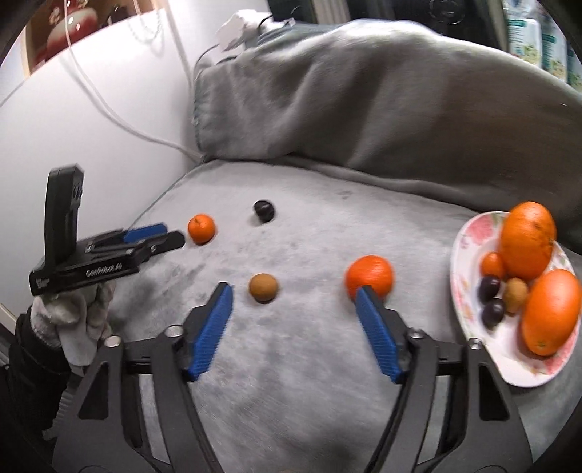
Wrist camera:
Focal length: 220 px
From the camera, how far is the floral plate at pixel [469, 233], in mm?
The camera is 159 millimeters from the floral plate at pixel [469, 233].
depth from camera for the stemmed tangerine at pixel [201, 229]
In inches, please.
It's 10.2 inches away.
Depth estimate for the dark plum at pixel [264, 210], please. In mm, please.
I'd say 260 millimeters.
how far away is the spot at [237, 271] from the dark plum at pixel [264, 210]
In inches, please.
It comes to 3.0 inches.
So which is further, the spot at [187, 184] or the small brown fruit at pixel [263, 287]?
It would be the spot at [187, 184].
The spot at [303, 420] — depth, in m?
It's about 0.114 meters away.
